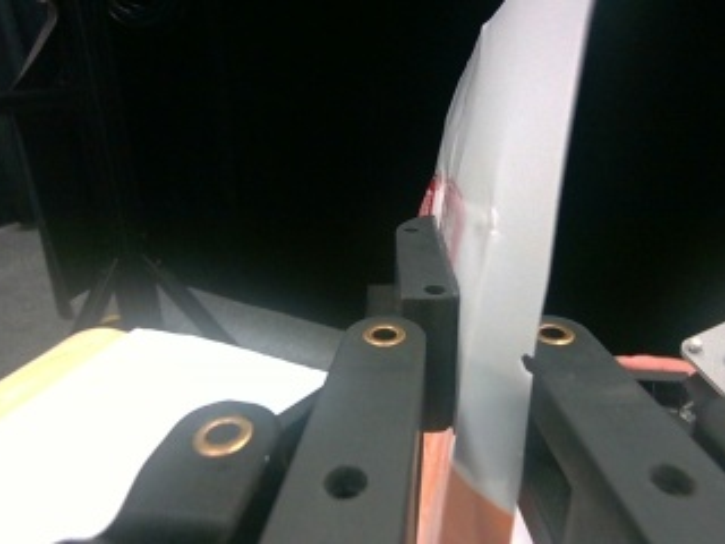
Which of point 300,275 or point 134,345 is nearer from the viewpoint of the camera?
point 134,345

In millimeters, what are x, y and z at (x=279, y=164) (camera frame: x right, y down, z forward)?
(-205, -271, 1265)

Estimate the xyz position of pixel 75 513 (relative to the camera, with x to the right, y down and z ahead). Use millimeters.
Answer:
(-168, 142, 305)

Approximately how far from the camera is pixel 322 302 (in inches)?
55.76

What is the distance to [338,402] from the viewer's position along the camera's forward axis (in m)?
0.062

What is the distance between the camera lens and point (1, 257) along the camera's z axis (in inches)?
82.09

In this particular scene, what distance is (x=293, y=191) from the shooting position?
1284 mm

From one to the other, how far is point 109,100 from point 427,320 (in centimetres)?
133.3

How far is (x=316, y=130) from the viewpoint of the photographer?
119.1 cm

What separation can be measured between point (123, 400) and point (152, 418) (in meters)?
0.034

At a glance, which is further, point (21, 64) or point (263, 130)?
point (21, 64)

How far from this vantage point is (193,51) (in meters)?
1.218

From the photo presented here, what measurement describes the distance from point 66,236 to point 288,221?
1.812ft

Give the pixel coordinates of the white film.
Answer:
(506, 282)

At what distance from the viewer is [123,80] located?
1.250 meters

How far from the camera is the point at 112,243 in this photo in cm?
138.0

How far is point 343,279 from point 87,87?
0.739 metres
